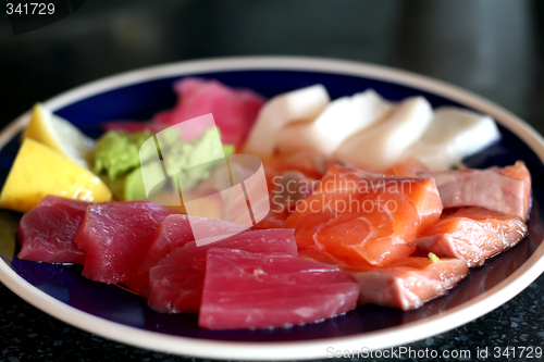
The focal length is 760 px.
Q: How far apart, point to point, are the white fish sashimi slice seen at (334, 123) and the red tuna sashimi slice seen at (271, 291)? Use millimeters.
A: 127
Q: How far apart, point to point, are the green wasabi mound seen at (131, 166) and the yellow lemon wedge seen at (59, 135)? Use millimeters.
A: 39
Q: How far apart, point to point, are the point at (83, 59) and the orange salmon sashimi slice seen at (398, 278)? Use millimeters.
A: 298
Q: How far apart, point to point, are the point at (115, 261) and the point at (140, 174)? Use millimeters.
A: 62
Q: how far away is the orange salmon sashimi slice seen at (398, 278) from the camera in this shot
Use millimeters.
A: 261
Q: camera to the green wasabi mound seen at (131, 166) longer than camera to the red tuna sashimi slice seen at (271, 291)? Answer yes or no.
A: Yes.
